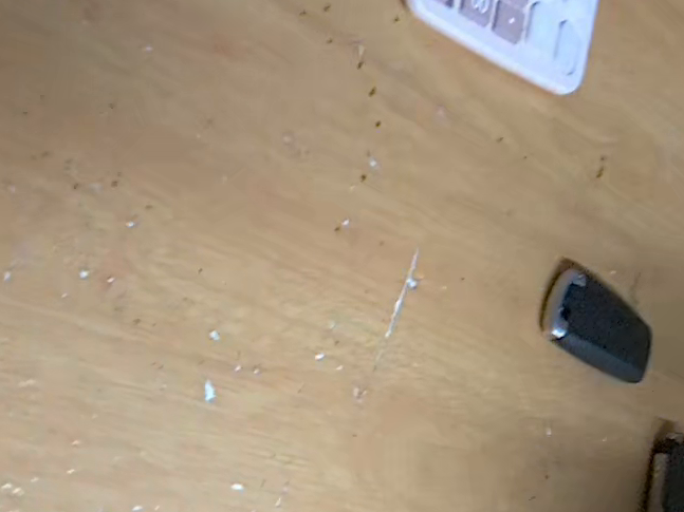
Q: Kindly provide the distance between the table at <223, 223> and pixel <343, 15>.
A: about 11.2 cm
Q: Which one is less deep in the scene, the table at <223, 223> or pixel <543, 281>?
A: the table at <223, 223>
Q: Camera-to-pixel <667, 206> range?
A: about 48.0 cm
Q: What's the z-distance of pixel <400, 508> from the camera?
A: about 32.9 cm
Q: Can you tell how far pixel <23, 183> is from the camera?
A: about 24.9 cm
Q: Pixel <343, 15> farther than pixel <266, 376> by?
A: about 4.7 cm
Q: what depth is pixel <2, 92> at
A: about 24.9 cm
